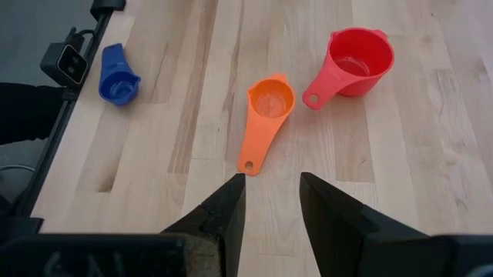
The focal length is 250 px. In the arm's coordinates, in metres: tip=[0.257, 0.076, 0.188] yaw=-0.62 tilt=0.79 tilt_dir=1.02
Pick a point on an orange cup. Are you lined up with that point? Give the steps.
Orange cup: pixel (265, 115)
Where the gripper would land if it went straight down: (268, 226)
Gap right in the image ≈ -0.001 m
Gap up in the image ≈ 0.142 m
Image right, in the arm's axes = (cos(yaw), sin(yaw)) = (cos(-0.62), sin(-0.62)) = (0.814, -0.581)
Image up, in the arm's axes = (-sin(yaw), cos(yaw)) = (0.581, 0.814)
Move = gap right · image right + gap up · image up = -0.001 · (0.814, -0.581) + 0.142 · (0.581, 0.814) = (0.082, 0.116) m
Goal = tip + move = (0.257, 0.076) + (0.082, 0.116) = (0.339, 0.192) m
Distance to move = √(0.082² + 0.116²) = 0.142 m
Lined up (within 0.02 m)? 0.142 ≥ 0.02, so no
